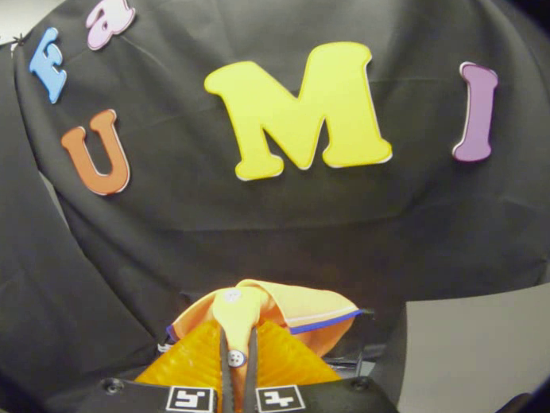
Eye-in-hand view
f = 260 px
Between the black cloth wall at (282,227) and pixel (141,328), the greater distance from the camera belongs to pixel (141,328).
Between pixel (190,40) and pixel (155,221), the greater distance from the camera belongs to pixel (155,221).
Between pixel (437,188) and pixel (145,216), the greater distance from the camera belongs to pixel (145,216).
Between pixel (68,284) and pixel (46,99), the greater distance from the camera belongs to pixel (68,284).
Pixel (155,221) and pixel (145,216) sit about 1.7 inches from each other.
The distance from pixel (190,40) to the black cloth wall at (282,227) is 23.7 inches.
